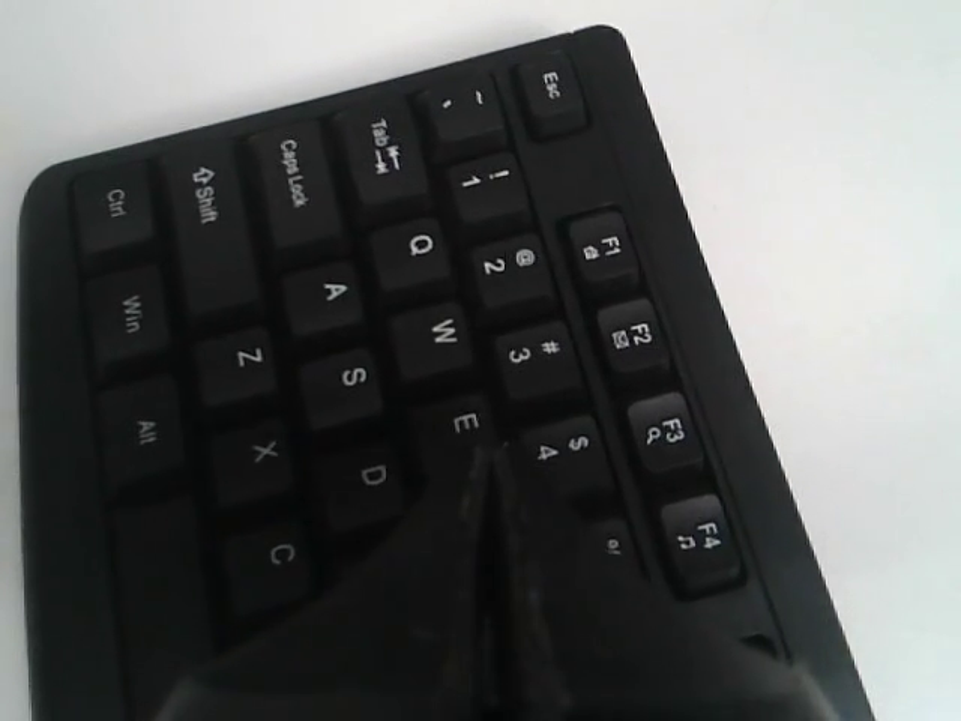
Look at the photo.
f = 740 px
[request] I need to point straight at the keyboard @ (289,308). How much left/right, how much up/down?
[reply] 3.9cm to the left and 2.6cm up in the gripper's frame.
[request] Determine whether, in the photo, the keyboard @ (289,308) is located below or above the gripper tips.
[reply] In the photo, the keyboard @ (289,308) is above the gripper tips.
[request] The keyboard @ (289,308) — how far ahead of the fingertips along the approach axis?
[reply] Estimated 4.0cm.
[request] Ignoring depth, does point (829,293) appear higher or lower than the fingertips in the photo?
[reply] In the photo, point (829,293) appears higher than the fingertips.
